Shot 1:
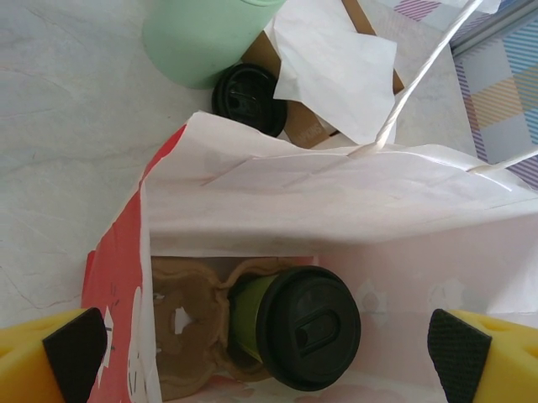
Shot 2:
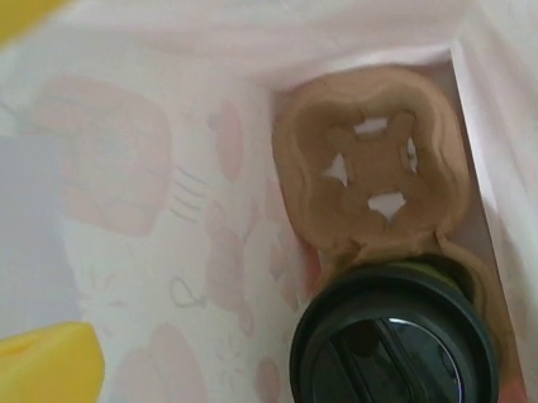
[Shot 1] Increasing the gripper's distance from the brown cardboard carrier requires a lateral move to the right.
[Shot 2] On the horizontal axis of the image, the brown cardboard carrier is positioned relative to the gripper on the right.
